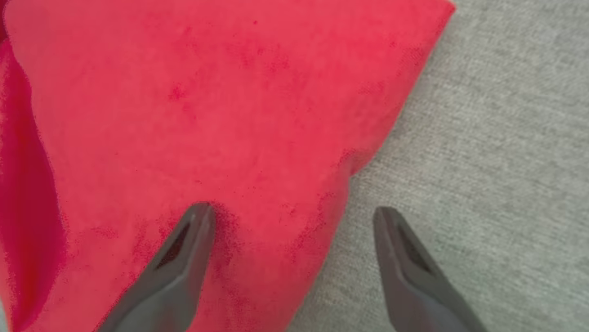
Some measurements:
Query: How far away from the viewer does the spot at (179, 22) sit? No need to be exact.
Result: 5in
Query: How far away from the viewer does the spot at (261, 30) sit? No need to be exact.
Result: 4in
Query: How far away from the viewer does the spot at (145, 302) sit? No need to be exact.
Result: 3in
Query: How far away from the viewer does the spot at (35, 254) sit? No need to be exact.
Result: 5in
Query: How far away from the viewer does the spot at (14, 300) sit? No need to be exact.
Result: 5in
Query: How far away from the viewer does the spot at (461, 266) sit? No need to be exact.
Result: 5in
